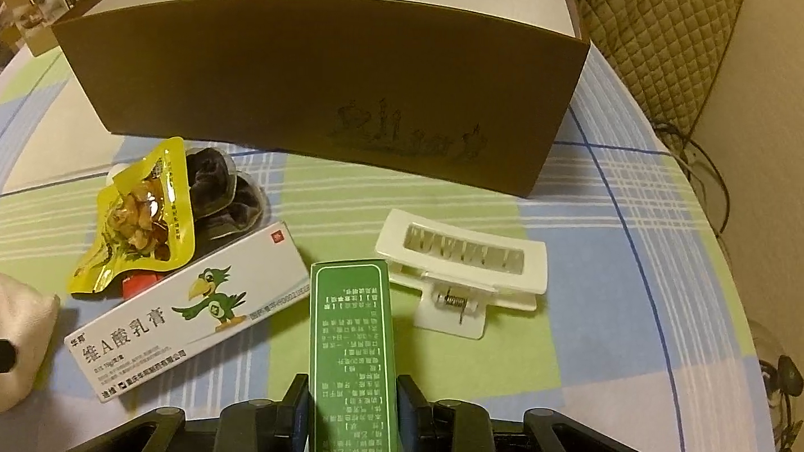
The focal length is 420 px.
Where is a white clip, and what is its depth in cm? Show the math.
Location: (459, 272)
Edges: (445, 333), (469, 230)
Span in pixels = sqrt((469 - 445)^2 + (333 - 230)^2) = 106 px
Actual span ≈ 5.3 cm
Depth = focal length * actual span / span in pixels = 420 * 5.3 / 106 = 21.0 cm
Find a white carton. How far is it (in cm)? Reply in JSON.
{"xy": [185, 317], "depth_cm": 18.5}
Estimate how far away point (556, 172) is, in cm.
25.6
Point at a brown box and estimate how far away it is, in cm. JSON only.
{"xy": [320, 81], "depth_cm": 21.1}
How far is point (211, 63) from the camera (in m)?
0.21
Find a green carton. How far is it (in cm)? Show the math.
Location: (352, 374)
Edges: (308, 380), (395, 380)
Span in pixels = 395 - 308 = 87 px
Actual span ≈ 2.7 cm
Depth = focal length * actual span / span in pixels = 420 * 2.7 / 87 = 13.0 cm
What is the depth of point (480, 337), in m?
0.20
